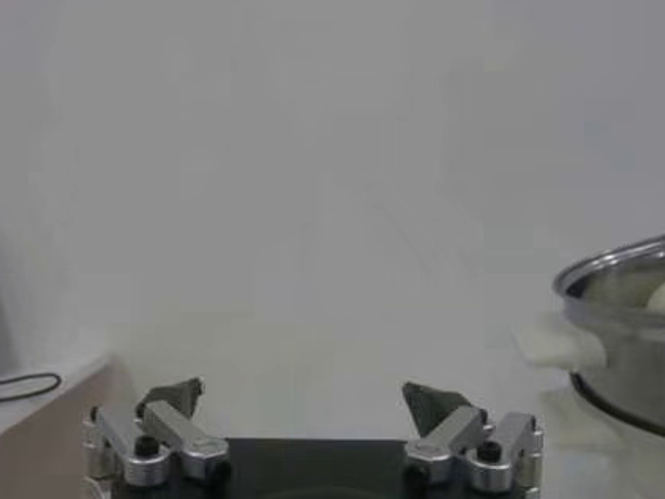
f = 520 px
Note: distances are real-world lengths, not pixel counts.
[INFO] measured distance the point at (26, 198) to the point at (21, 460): 0.34 m
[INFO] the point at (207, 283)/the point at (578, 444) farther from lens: The point at (207, 283)
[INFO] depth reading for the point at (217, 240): 0.66 m
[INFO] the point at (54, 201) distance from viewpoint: 0.66 m
